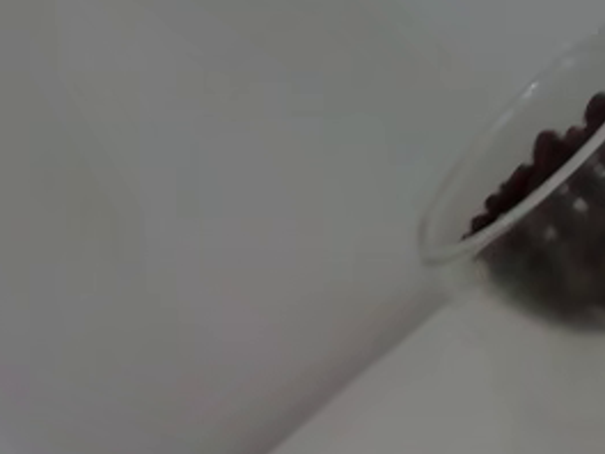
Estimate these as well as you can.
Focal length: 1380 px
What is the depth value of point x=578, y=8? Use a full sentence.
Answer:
The distance from the camera to point x=578, y=8 comes out to 0.504m.
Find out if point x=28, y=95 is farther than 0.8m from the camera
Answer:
No.
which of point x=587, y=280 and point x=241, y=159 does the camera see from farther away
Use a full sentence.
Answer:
Of point x=587, y=280 and point x=241, y=159, the one sitting further away is point x=241, y=159.
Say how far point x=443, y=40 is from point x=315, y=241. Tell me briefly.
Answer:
The straight-line distance between point x=443, y=40 and point x=315, y=241 is 0.098m.
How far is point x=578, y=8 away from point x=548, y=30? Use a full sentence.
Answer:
A straight line from point x=578, y=8 to point x=548, y=30 would be 0.014m long.
